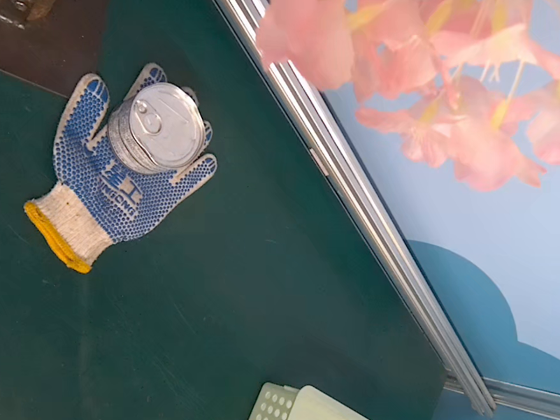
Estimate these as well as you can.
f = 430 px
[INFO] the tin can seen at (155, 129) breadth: 0.088 meters
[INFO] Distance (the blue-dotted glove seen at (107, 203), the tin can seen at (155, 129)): 0.089 meters
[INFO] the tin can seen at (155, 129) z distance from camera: 0.399 meters
